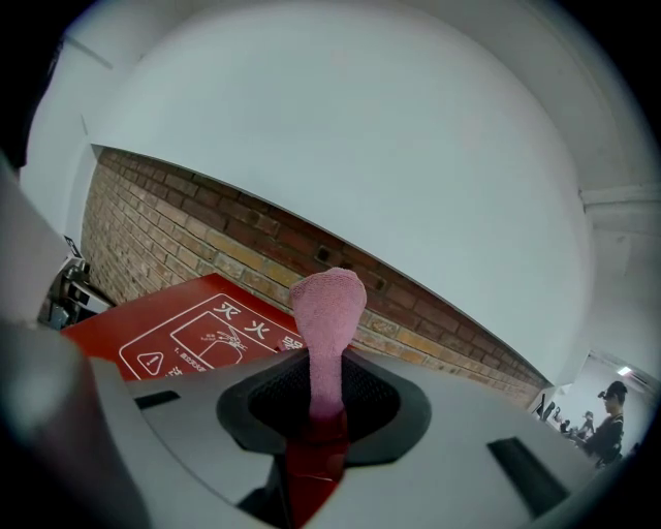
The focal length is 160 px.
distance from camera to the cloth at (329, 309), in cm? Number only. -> 10.1
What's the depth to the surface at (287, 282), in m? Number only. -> 0.469
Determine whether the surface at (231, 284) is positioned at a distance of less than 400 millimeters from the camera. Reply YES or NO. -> YES
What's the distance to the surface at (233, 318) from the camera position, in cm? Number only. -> 14.3
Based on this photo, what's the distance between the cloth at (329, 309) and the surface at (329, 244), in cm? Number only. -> 36.6
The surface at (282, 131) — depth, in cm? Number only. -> 27.5
